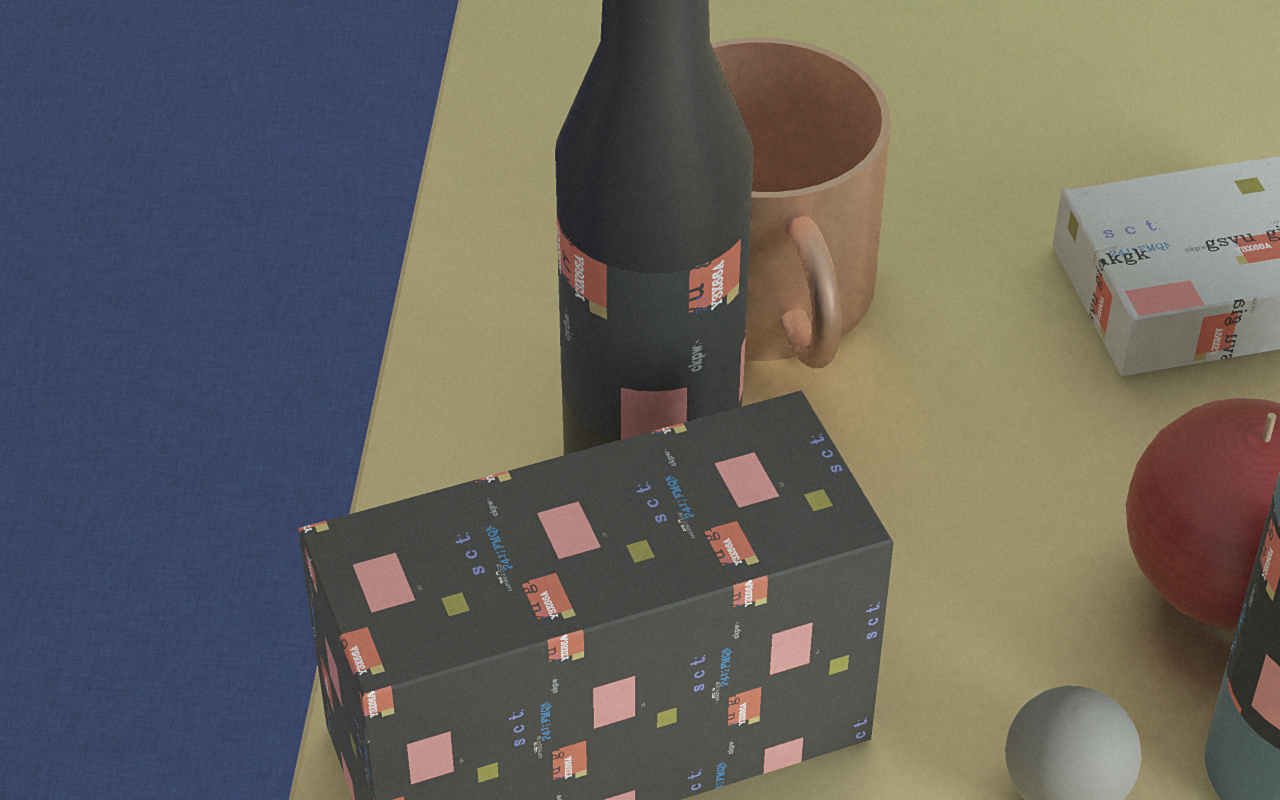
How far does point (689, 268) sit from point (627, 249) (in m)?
0.020

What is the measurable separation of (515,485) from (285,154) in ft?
4.114

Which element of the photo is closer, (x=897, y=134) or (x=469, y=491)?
(x=469, y=491)

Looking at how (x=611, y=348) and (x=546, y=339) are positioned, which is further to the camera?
(x=546, y=339)

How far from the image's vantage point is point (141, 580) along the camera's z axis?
63.57 inches

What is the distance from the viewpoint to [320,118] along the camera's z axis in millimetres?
1951

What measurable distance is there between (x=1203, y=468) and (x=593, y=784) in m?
0.210

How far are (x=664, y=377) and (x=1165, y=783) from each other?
19.7 centimetres

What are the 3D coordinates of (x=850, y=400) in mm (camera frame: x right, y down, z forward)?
(74, 0, 864)

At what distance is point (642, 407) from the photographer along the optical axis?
2.563 ft

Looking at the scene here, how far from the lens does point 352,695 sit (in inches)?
26.59

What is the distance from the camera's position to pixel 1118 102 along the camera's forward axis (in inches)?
38.64

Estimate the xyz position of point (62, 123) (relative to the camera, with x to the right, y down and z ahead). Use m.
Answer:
(-0.456, -0.218, 1.946)

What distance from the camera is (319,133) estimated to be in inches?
76.30

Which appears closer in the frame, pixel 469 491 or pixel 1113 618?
pixel 469 491

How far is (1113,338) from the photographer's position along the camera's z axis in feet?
2.865

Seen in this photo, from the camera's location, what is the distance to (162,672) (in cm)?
156.1

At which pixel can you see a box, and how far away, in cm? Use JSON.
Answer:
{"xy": [606, 618], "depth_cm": 67.4}
